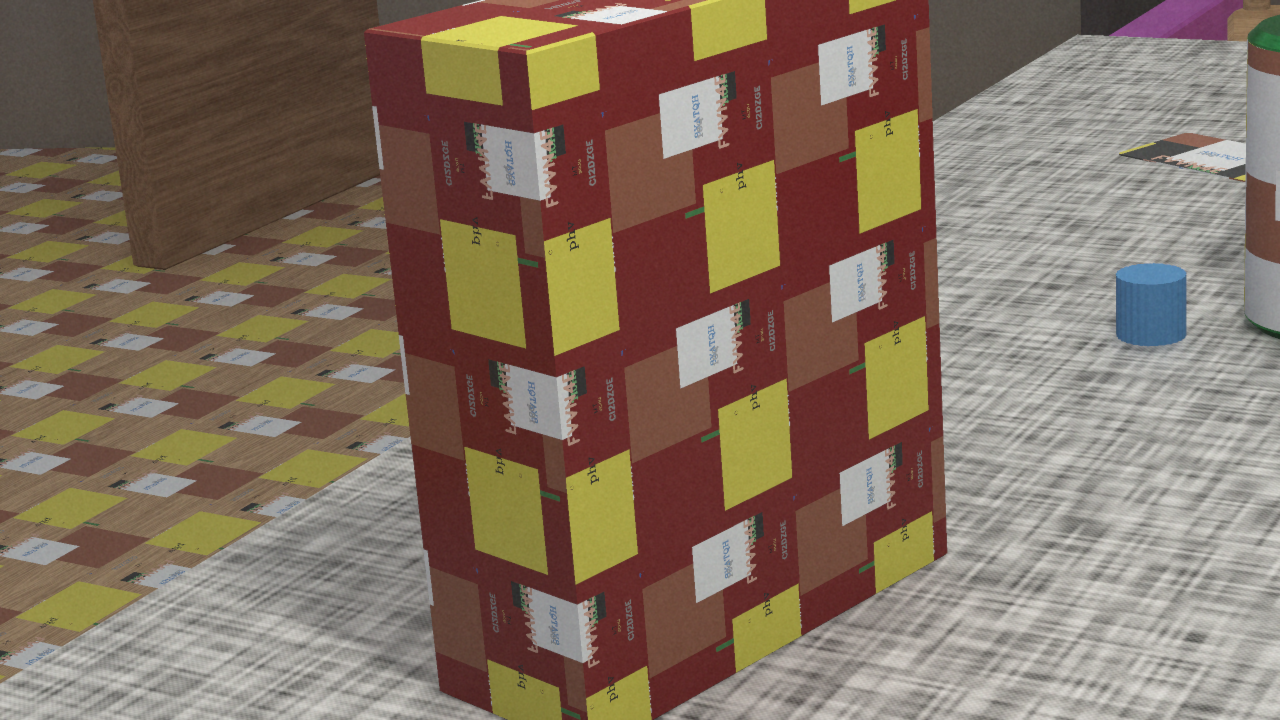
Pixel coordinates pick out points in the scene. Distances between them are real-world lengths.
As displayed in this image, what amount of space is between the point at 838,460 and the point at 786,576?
0.039m

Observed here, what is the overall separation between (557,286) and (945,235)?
516 millimetres

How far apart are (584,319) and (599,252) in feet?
0.060

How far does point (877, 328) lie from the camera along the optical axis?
0.717 metres

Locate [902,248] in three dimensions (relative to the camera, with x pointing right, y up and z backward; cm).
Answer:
(8.0, 3.4, -71.9)

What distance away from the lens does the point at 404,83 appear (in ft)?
2.064

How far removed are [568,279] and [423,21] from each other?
0.084 metres

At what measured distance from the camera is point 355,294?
10.855ft

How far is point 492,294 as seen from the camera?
2.064 feet

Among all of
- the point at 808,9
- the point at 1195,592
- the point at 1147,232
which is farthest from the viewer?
the point at 1147,232

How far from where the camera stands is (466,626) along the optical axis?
2.238ft

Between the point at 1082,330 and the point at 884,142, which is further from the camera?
the point at 1082,330

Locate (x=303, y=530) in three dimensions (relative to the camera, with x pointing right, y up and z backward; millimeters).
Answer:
(-118, -60, -826)

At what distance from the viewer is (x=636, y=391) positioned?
2.113 feet

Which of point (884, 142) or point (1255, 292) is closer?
point (884, 142)

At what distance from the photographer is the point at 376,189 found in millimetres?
3842

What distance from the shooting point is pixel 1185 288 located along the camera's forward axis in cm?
94.0
